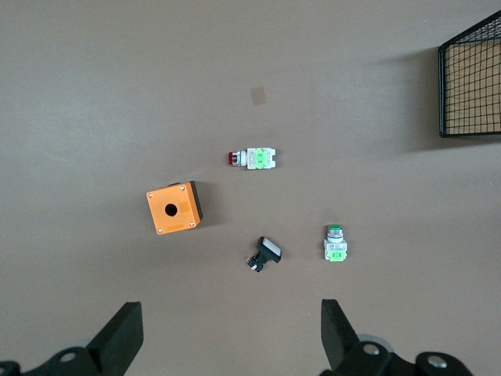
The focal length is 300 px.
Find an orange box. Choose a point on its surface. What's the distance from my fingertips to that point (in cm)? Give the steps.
Where the fingertips would meet: pixel (233, 306), depth ≈ 16.4 cm
Orange box: pixel (174, 204), depth ≈ 51.5 cm
Forward = object depth - fingertip depth = 51.5 - 16.4 = 35.1 cm
Right of the fingertips ≈ -12.2 cm
Down from the fingertips ≈ -4.1 cm
Straight-line distance = √(forward² + right² + down²) = √(35.1² + (-12.2)² + (-4.1)²) = 37.4 cm
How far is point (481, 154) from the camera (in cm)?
54.3
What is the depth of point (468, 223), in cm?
56.3
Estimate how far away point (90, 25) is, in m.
0.536
